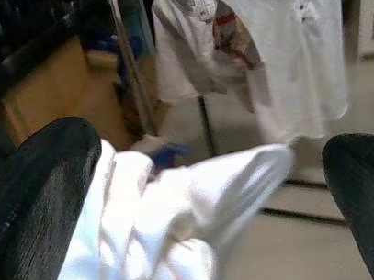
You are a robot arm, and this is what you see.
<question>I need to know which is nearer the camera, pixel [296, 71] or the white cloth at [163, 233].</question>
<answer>The white cloth at [163, 233].</answer>
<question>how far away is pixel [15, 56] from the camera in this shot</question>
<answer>About 94.3 cm.</answer>
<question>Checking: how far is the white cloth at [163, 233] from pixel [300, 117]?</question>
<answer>About 78.3 cm.</answer>
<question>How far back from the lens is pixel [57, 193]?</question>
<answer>About 7.5 cm.</answer>
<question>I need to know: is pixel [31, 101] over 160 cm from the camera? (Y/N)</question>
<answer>N.</answer>
